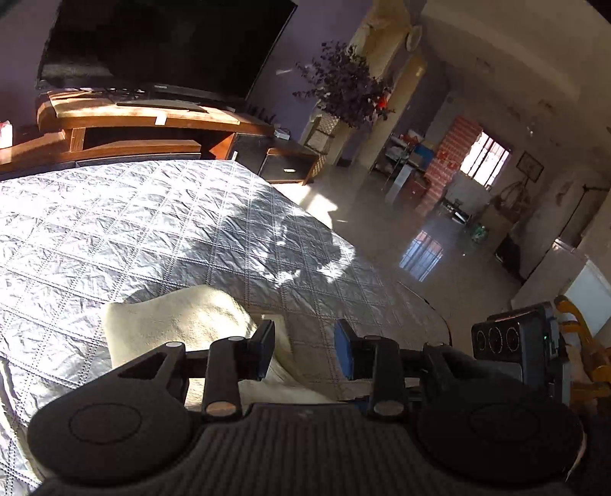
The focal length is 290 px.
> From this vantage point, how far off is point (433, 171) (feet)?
The camera is 15.0 feet from point (433, 171).
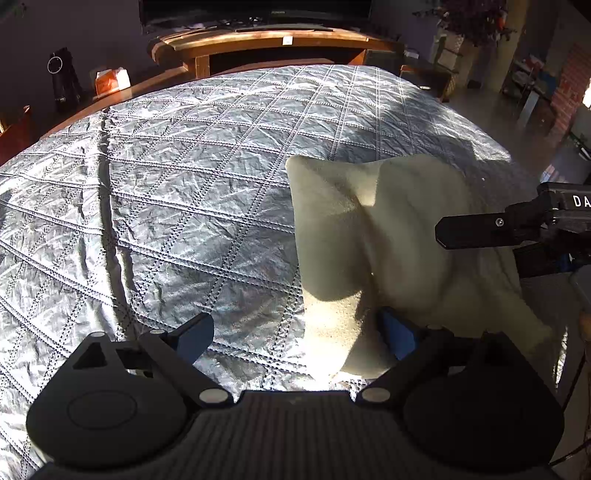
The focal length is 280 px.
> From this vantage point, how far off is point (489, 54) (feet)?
The camera is 6.2 feet from point (489, 54).
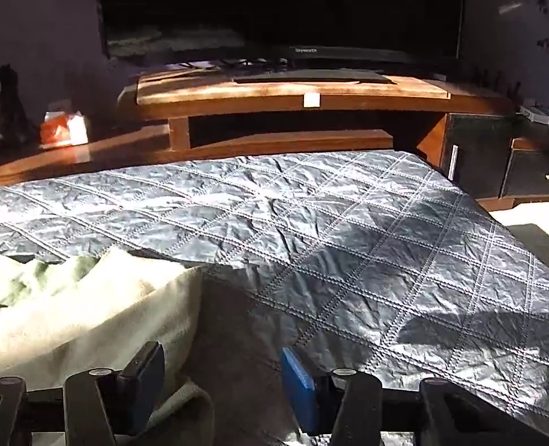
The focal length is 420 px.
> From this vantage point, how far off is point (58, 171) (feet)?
The camera is 3.0 feet from point (58, 171).
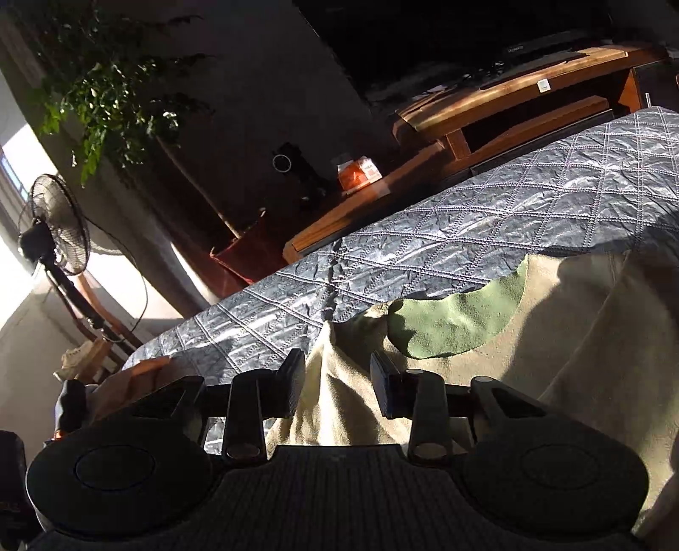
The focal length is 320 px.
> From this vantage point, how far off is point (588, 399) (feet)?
The camera is 0.4 feet from point (588, 399).
